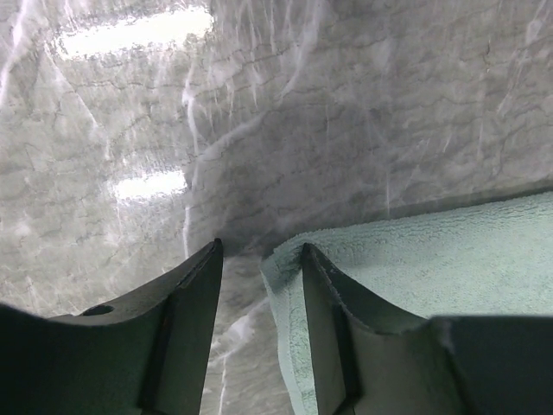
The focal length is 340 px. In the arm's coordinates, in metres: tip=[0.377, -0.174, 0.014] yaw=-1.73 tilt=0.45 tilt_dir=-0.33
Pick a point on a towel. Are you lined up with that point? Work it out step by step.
Towel: pixel (477, 259)
Where the gripper would land: (261, 245)
Error right in the image ≈ 0.102 m
Error up in the image ≈ -0.009 m
Image right, in the arm's axes = (cos(yaw), sin(yaw)) = (cos(-1.73), sin(-1.73)) = (-0.159, -0.987)
Image up, in the arm's axes = (-sin(yaw), cos(yaw)) = (0.987, -0.159)
Move = error right × image right + error up × image up = 0.102 × (-0.159, -0.987) + (-0.009) × (0.987, -0.159) = (-0.025, -0.099) m
New position = tip + move = (0.377, -0.174) + (-0.025, -0.099) = (0.352, -0.273) m
Distance to move = √((-0.025)² + (-0.099)²) = 0.102 m
Lined up (within 0.02 m)? 0.102 ≥ 0.02, so no
